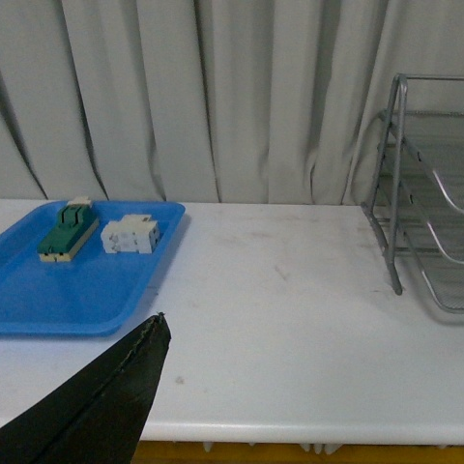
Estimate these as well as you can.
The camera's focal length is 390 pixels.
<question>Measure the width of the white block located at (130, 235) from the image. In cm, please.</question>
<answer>8.4 cm</answer>
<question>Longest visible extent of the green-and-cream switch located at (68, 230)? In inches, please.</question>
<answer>4.6 in</answer>
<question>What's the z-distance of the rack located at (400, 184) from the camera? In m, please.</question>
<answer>0.547 m</answer>
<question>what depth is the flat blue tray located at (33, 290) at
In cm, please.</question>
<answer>51.9 cm</answer>
